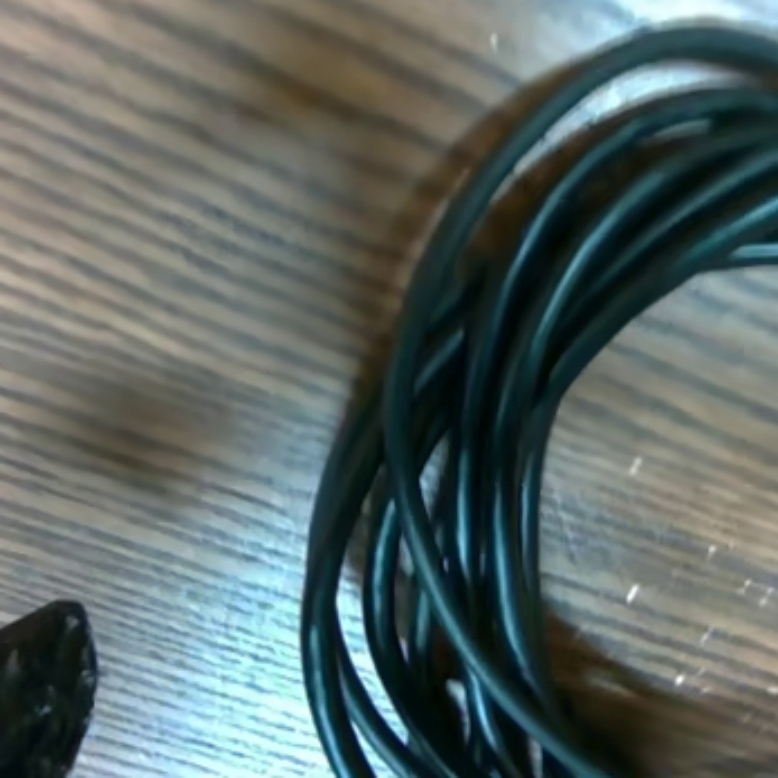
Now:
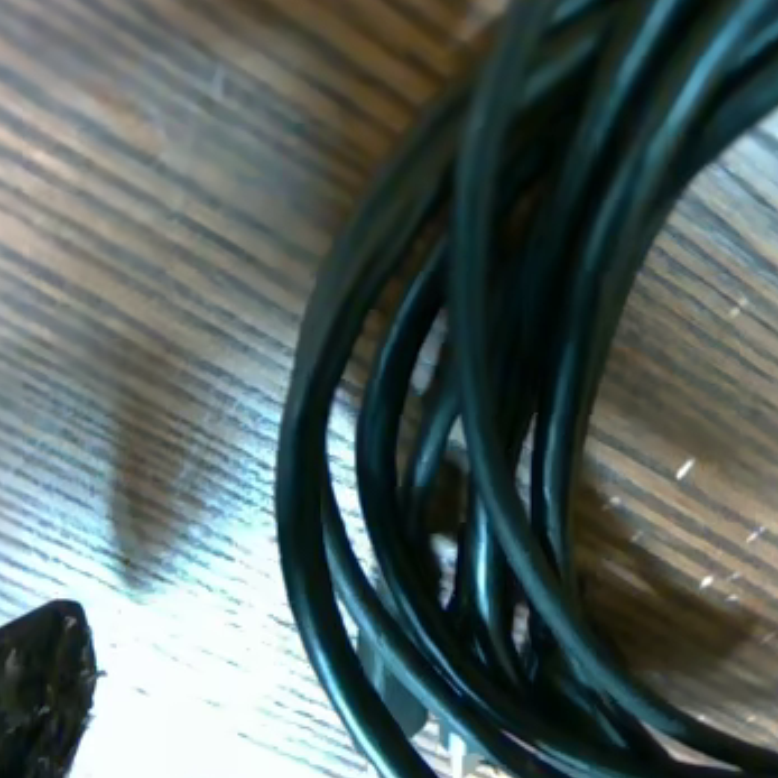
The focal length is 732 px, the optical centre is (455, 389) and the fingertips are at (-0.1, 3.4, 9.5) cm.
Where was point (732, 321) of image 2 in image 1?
[634, 477]
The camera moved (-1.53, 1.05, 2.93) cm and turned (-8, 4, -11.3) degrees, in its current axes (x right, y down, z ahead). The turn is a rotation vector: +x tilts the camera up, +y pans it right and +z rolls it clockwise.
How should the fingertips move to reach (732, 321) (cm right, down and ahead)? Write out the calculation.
Match in image 1: (634, 477)
Lens distortion: small
Corrected for the turn = (634, 477) rotated by (8, -4, 11.3) degrees = (569, 402)
Shift in x = 569 − 732 = -163 px
Pixels from centre = 569 − 455 = 114 px
Depth = (focal length × move right − pixels from centre × move ahead) ÷ shift = (732 × (-1.53) − 114 × 2.93) ÷ (-163) = (-1119.96 − 334.02) ÷ (-163) = -1453.98 ÷ (-163) = 8.9 cm
Right of the camera = (x − centre x) × depth ÷ focal length = (732 − 455) × 8.9 ÷ 732 = 3.4 cm
Down from the camera = (y − centre y) × depth ÷ focal length = (321 − 389) × 8.9 ÷ 732 = -0.8 cm
From the fingertips = (right, down, depth) − fingertips = (3.4, -0.8, 8.9) − (-0.1, 3.4, 9.5) = (3.5, -4.2, -0.6) cm
Between the fingers? no
